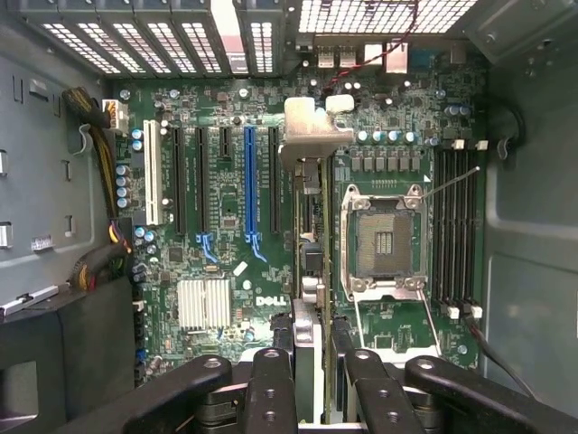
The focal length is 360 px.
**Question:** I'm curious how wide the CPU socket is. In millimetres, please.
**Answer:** Maybe 76 mm.

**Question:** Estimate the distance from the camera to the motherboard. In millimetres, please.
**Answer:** It's 307 mm away.

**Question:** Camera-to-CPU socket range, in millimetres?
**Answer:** Around 310 mm.

